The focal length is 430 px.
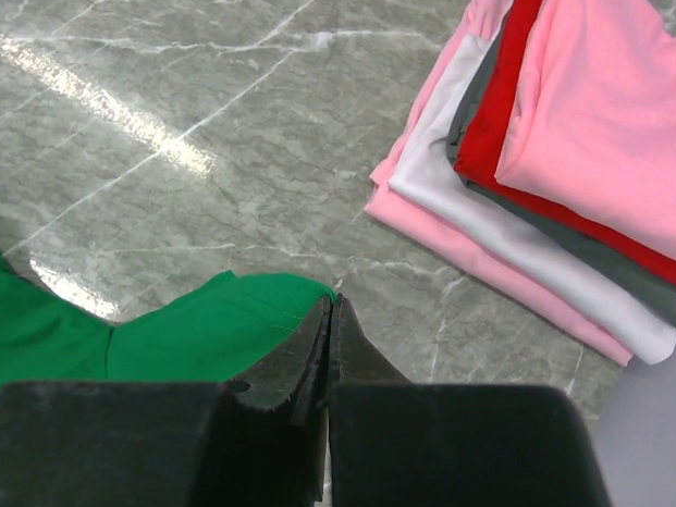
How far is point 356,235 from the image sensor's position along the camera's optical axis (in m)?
0.33

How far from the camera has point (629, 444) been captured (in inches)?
13.91

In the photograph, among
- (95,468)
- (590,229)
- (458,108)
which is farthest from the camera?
(458,108)

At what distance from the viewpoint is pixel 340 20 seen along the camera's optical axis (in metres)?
0.33

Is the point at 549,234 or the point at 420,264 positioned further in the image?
the point at 420,264

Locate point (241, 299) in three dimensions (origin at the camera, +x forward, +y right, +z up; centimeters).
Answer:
(29.0, -6.5, -3.1)

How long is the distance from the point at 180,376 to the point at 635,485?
362mm

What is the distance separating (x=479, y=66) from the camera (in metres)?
0.31

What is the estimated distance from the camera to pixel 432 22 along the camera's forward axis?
339mm

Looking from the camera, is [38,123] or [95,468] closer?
[95,468]

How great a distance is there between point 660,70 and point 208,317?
36.8cm

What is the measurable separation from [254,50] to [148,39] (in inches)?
2.89

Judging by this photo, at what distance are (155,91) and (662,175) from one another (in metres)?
0.33

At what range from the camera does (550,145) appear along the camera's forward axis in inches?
8.90

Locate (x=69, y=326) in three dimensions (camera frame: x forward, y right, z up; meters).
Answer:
(0.288, -0.180, -0.049)

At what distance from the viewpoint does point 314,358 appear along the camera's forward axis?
0.09 metres

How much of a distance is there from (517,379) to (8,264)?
0.39m

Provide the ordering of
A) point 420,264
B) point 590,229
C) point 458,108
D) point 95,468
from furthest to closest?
1. point 420,264
2. point 458,108
3. point 590,229
4. point 95,468

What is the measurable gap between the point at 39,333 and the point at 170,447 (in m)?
0.31

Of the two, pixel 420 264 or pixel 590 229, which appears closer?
pixel 590 229

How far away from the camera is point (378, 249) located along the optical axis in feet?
1.09

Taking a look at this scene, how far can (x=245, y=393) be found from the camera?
70 millimetres

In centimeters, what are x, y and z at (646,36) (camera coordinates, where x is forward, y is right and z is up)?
(30.7, 22.7, 16.0)
